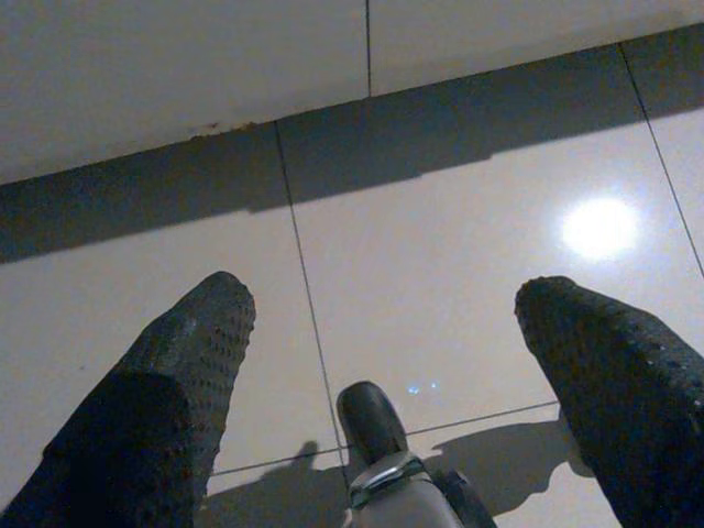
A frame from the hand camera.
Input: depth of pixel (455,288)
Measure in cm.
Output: 66.9
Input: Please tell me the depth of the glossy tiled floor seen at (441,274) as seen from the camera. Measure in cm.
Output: 67.4
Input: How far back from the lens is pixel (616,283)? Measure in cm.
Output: 66.5
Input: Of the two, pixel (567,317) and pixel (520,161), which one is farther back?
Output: pixel (520,161)
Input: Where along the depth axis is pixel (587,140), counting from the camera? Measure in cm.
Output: 70.5
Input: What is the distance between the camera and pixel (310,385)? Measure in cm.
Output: 65.1
